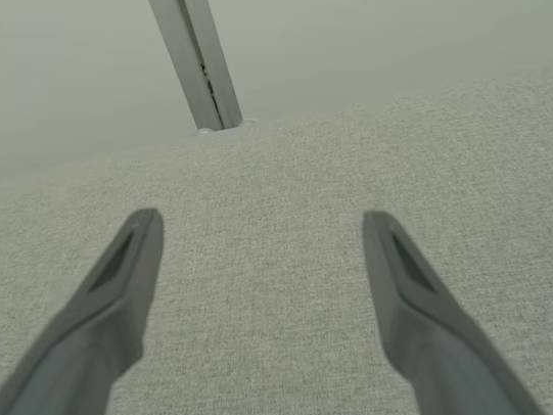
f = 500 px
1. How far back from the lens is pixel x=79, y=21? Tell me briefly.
Close to 0.694 m.
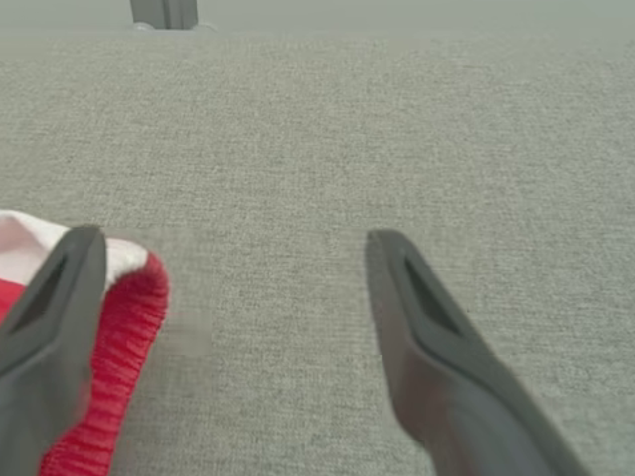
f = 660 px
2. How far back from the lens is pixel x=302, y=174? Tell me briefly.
Close to 0.289 m.
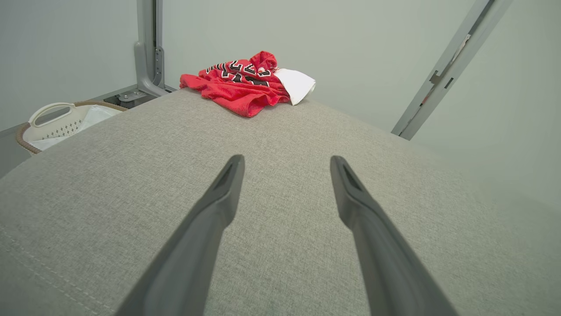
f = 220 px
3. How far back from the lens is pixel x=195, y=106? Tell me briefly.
Close to 0.341 m.
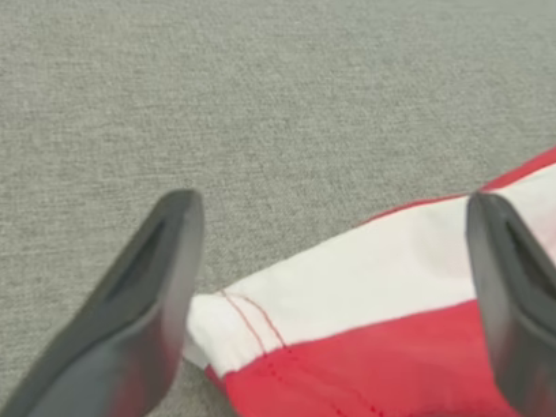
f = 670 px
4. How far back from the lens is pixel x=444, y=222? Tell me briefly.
Close to 0.188 m.
